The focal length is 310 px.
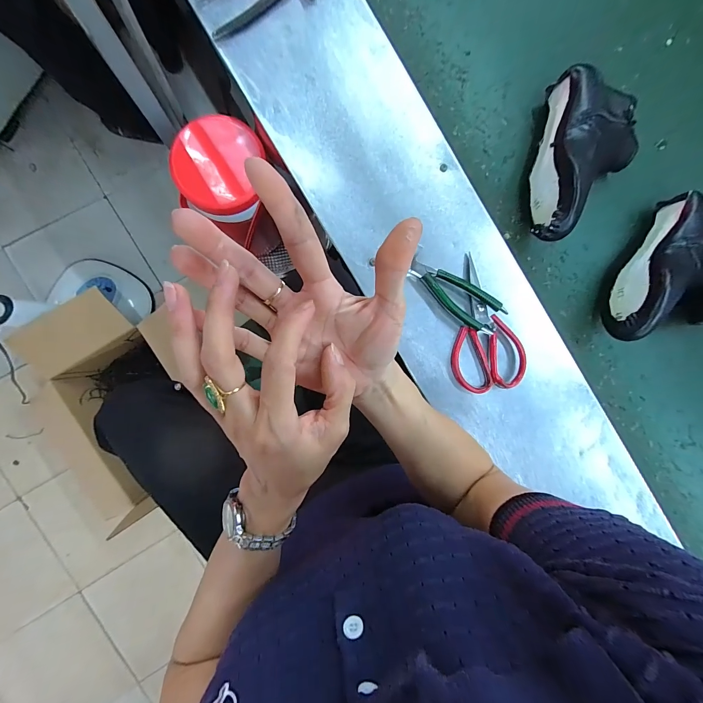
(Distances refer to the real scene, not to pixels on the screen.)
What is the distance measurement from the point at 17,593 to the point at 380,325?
1.803 metres

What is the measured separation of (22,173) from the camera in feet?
3.680

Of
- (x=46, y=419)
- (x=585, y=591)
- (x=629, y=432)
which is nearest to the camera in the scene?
(x=585, y=591)

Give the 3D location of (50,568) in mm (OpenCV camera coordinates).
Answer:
(-1124, 809, 1157)

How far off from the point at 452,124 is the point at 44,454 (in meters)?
1.627

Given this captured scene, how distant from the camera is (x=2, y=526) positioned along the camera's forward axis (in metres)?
1.127

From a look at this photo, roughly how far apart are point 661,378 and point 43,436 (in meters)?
1.790

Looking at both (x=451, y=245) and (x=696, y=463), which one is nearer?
(x=451, y=245)

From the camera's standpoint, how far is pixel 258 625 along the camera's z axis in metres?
0.221

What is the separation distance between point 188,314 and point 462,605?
0.723 ft

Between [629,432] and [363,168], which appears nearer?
[363,168]

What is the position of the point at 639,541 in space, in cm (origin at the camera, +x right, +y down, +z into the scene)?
(16.3, 10.8, 17.6)

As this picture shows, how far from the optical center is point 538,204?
47.4 centimetres

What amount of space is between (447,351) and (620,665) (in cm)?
36.5

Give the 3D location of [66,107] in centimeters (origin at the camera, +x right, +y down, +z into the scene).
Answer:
(-99.6, -85.3, 108.4)

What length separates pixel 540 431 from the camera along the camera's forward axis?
0.473m

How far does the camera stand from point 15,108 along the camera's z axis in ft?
3.382

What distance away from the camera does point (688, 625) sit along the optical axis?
0.415ft

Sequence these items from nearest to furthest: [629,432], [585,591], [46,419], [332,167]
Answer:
[585,591] < [332,167] < [629,432] < [46,419]

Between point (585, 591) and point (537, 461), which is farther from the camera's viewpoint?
point (537, 461)

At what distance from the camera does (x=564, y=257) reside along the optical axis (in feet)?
1.708

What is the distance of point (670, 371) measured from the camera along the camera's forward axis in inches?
20.93

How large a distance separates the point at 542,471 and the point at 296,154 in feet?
1.958
